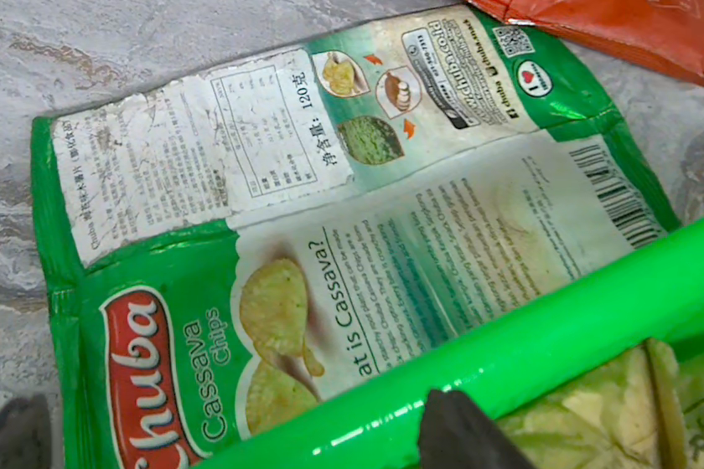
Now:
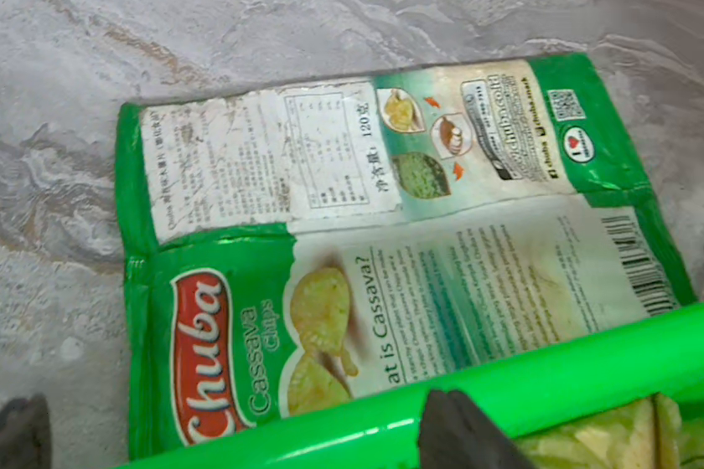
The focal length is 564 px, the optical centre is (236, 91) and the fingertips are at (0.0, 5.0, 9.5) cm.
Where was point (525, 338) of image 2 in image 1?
[503, 298]
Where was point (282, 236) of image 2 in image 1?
[221, 234]
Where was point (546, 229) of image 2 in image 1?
[511, 174]
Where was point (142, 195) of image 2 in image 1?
[61, 216]
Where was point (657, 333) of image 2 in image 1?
[643, 270]
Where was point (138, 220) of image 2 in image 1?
[60, 245]
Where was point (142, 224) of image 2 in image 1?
[65, 248]
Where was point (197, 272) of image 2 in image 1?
[128, 292]
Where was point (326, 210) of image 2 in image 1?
[270, 196]
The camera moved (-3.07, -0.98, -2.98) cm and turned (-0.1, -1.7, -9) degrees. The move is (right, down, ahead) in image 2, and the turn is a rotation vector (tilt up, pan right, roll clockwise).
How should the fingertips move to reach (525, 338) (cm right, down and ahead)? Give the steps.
Match in image 1: (503, 298)
Lens distortion: small
Without the rotation = (503, 298) rotated by (0.1, 1.7, 9) degrees = (487, 341)
Shift in x = 487 - 525 = -38 px
Pixels from centre = 487 - 236 = 251 px
Depth = (focal length × move right - pixels from centre × move ahead) / shift = (564 × (-3.07) - 251 × (-2.98)) / (-38) = (-1731.48 - (-747.98)) / (-38) = -983.5 / (-38) = 25.9 cm
Right of the camera ≈ 13.4 cm
Down from the camera ≈ 10.6 cm
Offset = (right, down, depth) - fingertips = (13.4, 10.6, 25.9) - (0.0, 5.0, 9.5) = (13.4, 5.6, 16.4) cm
Between the fingers? no
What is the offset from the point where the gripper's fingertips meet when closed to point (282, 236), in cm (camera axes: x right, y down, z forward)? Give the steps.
Match in image 1: (221, 234)
Lens distortion: small
Without the rotation = (221, 234) rotated by (0.1, 1.7, 9) degrees = (216, 230)
Shift in x = 216 - 282 = -66 px
Pixels from centre = 216 - 236 = -20 px
Depth = (focal length × move right - pixels from centre × move ahead) / shift = (564 × (-3.07) - (-20) × (-2.98)) / (-66) = (-1731.48 - 59.6) / (-66) = -1791.08 / (-66) = 27.1 cm
Right of the camera ≈ 2.2 cm
Down from the camera ≈ 6.5 cm
Offset = (right, down, depth) - fingertips = (2.2, 6.5, 27.1) - (0.0, 5.0, 9.5) = (2.2, 1.5, 17.6) cm
Between the fingers? no
